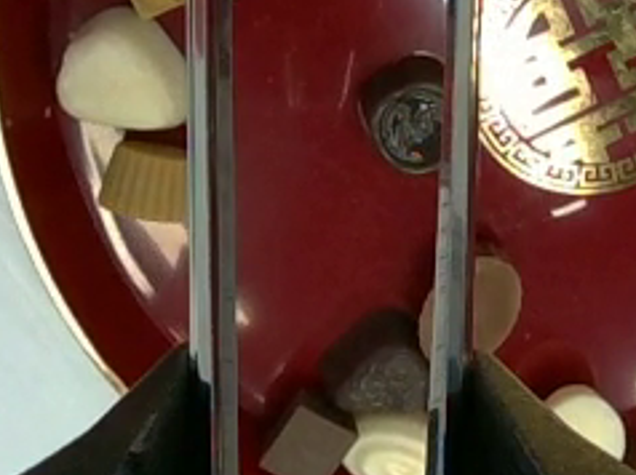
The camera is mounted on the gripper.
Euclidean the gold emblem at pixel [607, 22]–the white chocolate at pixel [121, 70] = 12 centimeters.
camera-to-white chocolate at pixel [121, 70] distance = 25 centimeters.
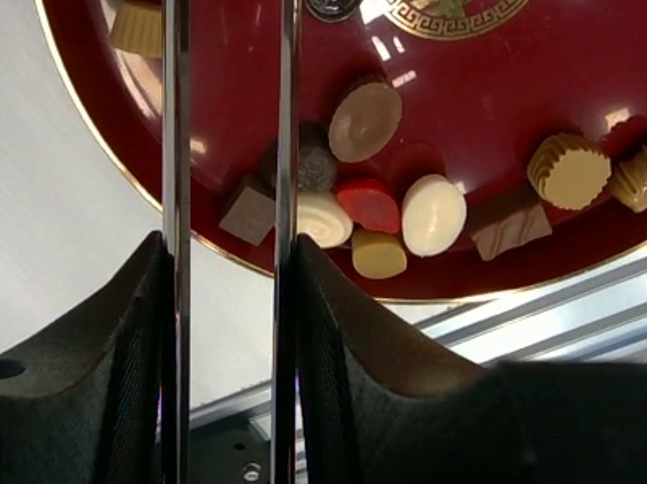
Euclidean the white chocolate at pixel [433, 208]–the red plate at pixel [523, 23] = 8 centimeters.
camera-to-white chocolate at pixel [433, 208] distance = 27 centimeters.
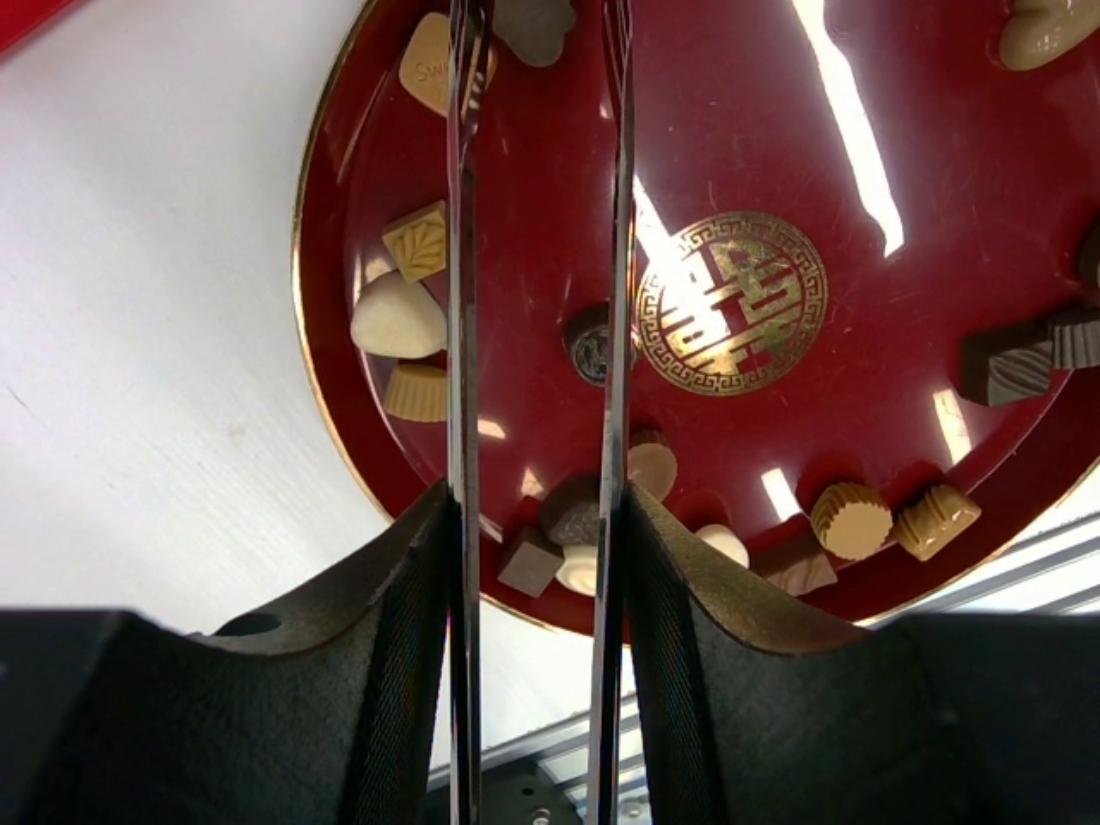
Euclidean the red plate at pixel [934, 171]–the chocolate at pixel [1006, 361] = 7 centimeters.
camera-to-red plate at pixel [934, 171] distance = 22 centimeters.
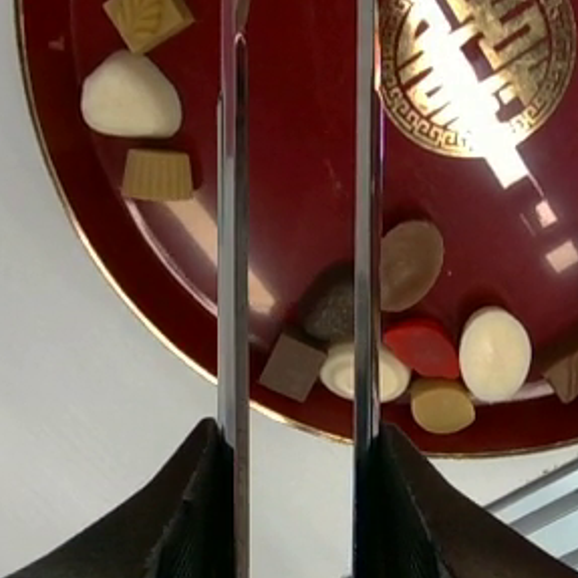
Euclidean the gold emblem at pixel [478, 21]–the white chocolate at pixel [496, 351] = 12 centimeters.
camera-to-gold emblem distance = 27 centimeters.
